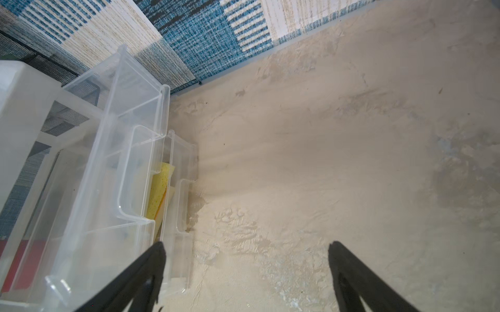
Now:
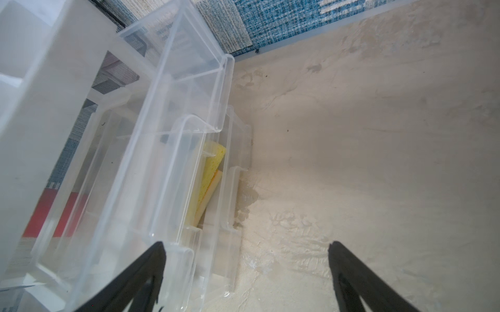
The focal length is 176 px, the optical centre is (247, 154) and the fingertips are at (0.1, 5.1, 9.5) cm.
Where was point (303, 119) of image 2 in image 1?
[234, 134]
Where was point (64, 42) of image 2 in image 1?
[16, 101]
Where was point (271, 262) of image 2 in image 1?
[216, 254]
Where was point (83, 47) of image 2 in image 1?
[32, 102]
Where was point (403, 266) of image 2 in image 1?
[303, 228]
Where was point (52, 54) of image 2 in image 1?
[7, 112]
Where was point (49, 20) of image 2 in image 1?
[4, 86]
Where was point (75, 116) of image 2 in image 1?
[25, 159]
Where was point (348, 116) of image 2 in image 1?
[264, 126]
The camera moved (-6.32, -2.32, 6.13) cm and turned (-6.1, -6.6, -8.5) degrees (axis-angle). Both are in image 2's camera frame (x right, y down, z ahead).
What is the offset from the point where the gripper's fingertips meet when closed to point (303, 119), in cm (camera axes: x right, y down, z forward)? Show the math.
Same point in image 1: (234, 134)
Lens distortion: small
With the camera's turn undone = (234, 134) rotated by (6.1, 6.6, 8.5) degrees = (259, 115)
Parallax in x = 259 − 303 = -44 px
Pixels from centre = 259 − 247 = 12 px
Depth = (focal length × move right − pixels from centre × move ahead) ÷ parallax = (176 × (-6.32) − 12 × 6.13) ÷ (-44) = (-1112.32 − 73.56) ÷ (-44) = -1185.88 ÷ (-44) = 27.0 cm
Right of the camera ≈ 8.7 cm
Down from the camera ≈ -4.9 cm
From the fingertips = (right, down, depth) − fingertips = (8.7, -4.9, 27.0) − (0.1, 5.1, 9.5) = (8.6, -10.0, 17.5) cm
Is that point where the fingertips would close? no
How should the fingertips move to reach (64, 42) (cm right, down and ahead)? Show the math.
Same point in image 1: (16, 101)
Lens distortion: small, but non-square pixels can throw off triangulation
Depth ≈ 12.5 cm
Right of the camera ≈ -13.0 cm
Down from the camera ≈ -7.5 cm
From the fingertips = (right, down, depth) − fingertips = (-13.0, -7.5, 12.5) − (0.1, 5.1, 9.5) = (-13.1, -12.6, 3.0) cm
Is that point where the fingertips would close? no
